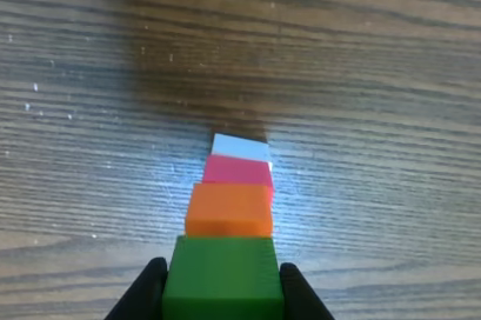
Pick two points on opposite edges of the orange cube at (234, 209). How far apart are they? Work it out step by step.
True size ≈ 2.4 cm
Endpoints: (189, 209), (270, 210)
Size in pixels = √((270 − 189)² + (210 − 209)²) = 81 px
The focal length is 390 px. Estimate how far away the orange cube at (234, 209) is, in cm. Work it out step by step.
Distance from the camera = focal length × true size ÷ size in pixels = 390 × 2.4 ÷ 81 = 11.6 cm
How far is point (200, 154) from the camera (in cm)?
18.6
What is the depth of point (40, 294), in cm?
21.8
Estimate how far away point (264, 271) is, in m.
0.085
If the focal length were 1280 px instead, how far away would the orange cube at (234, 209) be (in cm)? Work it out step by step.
Distance from the camera = focal length × true size ÷ size in pixels = 1280 × 2.4 ÷ 81 = 37.9 cm
